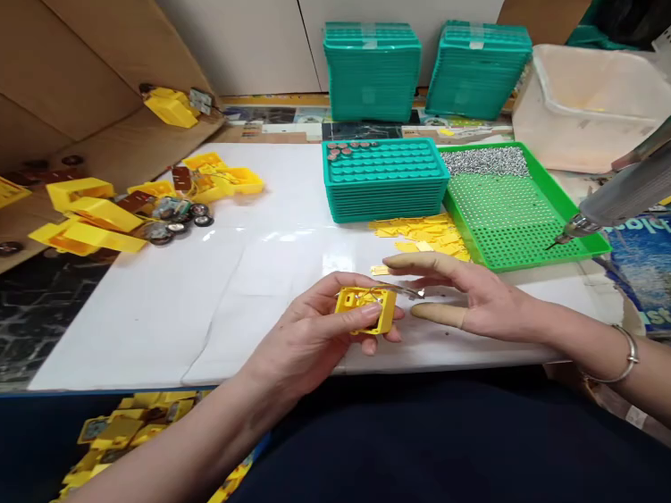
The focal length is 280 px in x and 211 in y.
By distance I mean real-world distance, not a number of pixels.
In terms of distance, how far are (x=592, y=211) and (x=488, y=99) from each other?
0.37 m

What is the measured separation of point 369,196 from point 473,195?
14.6 centimetres

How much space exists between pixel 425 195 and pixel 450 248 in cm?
8.7

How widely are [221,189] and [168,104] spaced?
0.20m

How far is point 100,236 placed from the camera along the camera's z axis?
347 millimetres

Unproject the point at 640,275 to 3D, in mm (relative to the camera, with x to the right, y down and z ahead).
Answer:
(352, 38, 256)

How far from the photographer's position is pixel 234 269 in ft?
1.13

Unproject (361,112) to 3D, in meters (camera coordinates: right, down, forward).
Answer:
(0.043, -0.296, 0.446)

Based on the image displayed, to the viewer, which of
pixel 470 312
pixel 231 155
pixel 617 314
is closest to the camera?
pixel 470 312

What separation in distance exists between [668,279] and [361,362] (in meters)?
0.37

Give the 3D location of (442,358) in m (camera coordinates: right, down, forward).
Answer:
(0.102, 0.135, 0.256)

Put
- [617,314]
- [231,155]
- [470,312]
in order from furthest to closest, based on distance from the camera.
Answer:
1. [231,155]
2. [617,314]
3. [470,312]

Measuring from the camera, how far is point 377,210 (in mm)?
331

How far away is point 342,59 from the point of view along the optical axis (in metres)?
0.37

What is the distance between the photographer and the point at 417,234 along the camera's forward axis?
32.4cm

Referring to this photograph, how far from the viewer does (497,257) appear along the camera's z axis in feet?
0.94

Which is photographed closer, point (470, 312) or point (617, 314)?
point (470, 312)

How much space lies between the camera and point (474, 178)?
1.158ft

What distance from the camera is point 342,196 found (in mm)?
312

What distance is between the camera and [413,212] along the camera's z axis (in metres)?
0.34

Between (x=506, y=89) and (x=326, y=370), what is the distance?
21.61 inches

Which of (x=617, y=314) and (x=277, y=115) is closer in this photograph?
(x=617, y=314)
